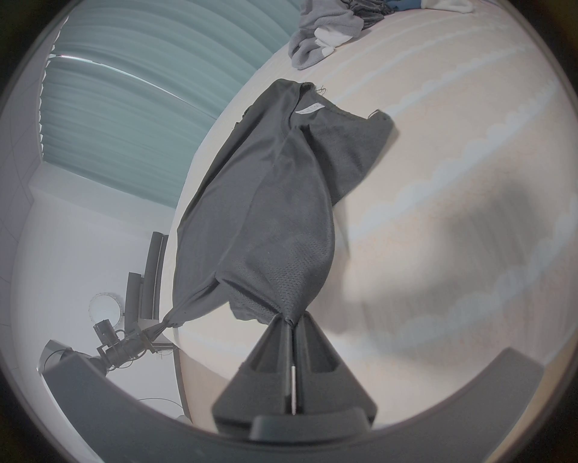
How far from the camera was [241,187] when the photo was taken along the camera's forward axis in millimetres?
235

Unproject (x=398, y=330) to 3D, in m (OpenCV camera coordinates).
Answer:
(0.061, 0.055, 0.068)

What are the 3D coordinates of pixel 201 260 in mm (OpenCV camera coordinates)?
(-174, 58, 283)

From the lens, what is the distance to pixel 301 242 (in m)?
0.12

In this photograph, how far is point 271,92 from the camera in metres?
0.24

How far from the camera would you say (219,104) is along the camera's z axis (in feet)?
3.72

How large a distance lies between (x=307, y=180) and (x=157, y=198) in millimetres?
2837

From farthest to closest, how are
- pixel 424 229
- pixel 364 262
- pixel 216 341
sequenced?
pixel 216 341, pixel 364 262, pixel 424 229

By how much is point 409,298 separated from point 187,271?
1.354 ft

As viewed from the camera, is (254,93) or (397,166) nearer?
(397,166)

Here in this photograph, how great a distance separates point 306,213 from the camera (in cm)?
12.2

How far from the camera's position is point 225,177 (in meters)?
0.31

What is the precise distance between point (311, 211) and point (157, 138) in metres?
2.09

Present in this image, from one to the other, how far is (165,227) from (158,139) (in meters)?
1.28

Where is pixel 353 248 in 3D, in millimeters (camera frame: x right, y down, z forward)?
(44, 11, 102)

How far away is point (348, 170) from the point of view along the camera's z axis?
0.11 metres

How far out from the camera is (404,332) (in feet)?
0.21

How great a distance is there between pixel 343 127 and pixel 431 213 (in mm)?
99

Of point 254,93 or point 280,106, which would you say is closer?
point 280,106

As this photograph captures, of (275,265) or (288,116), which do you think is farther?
(288,116)

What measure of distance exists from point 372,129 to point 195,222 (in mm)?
431

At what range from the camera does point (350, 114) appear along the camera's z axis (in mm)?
129

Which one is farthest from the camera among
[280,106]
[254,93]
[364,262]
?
[254,93]
